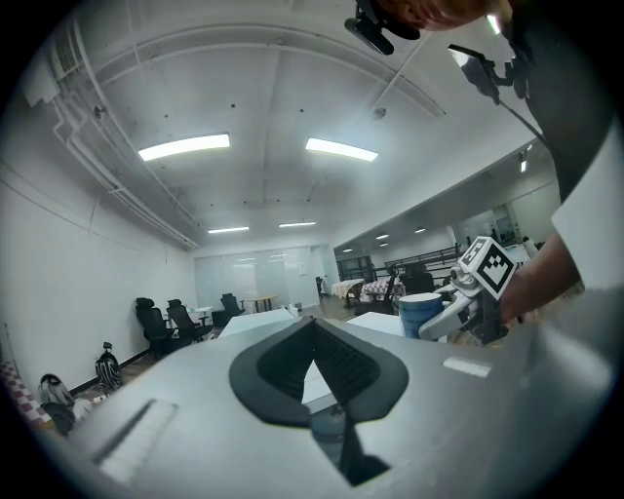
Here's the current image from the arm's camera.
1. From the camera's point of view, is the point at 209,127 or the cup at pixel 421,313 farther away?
point at 209,127
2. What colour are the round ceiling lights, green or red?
White
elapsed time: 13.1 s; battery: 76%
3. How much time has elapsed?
13.1 s
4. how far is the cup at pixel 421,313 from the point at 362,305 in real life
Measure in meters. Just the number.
2.55
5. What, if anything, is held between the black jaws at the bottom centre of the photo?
Nothing that can be seen
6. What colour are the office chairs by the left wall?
The office chairs by the left wall are black.
